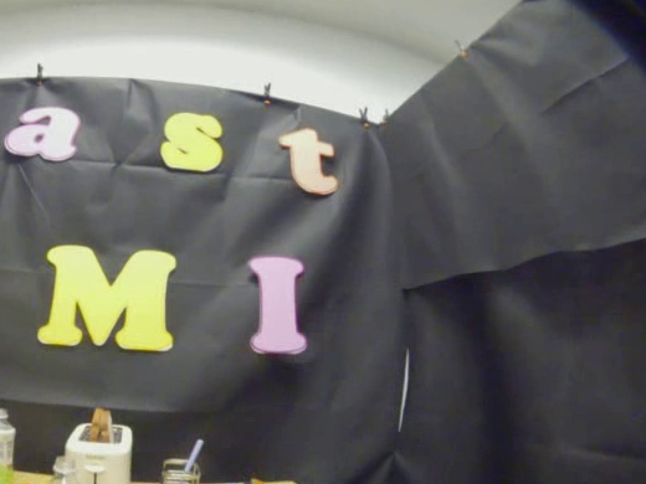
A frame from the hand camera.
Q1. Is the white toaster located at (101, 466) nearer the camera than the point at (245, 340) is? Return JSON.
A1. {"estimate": true}

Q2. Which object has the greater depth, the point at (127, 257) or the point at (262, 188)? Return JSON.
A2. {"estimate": "point at (262, 188)"}

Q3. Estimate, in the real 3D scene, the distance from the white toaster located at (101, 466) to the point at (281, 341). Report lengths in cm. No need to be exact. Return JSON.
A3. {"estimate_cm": 60}

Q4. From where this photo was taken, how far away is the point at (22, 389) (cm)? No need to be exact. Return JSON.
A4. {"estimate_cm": 68}

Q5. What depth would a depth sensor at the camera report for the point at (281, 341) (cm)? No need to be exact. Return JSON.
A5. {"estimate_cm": 104}

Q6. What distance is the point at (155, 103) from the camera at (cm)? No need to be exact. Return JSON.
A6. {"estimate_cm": 116}

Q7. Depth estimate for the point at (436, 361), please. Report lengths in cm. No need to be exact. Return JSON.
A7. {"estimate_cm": 108}

